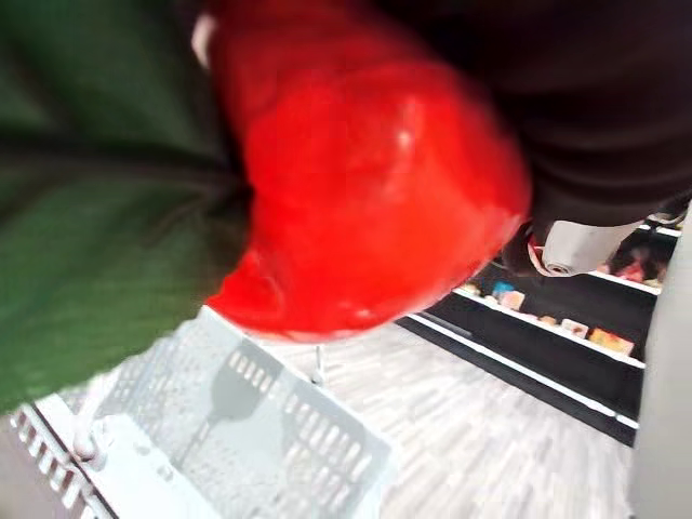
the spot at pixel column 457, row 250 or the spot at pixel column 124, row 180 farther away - The spot at pixel column 457, row 250
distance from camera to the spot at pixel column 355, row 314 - 6.6cm
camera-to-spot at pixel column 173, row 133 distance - 4.9cm
